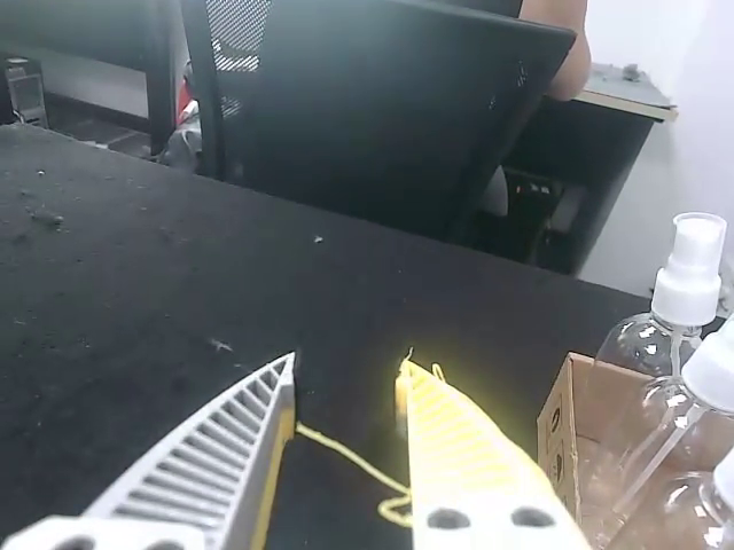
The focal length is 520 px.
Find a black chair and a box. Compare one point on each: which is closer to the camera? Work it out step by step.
Black chair: at (379, 103), depth ~ 71.7 cm
Box: at (564, 418), depth ~ 25.5 cm
Depths: 25.5 < 71.7
Closer: box
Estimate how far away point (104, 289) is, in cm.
35.3
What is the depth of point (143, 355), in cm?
30.6
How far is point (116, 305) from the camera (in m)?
0.34
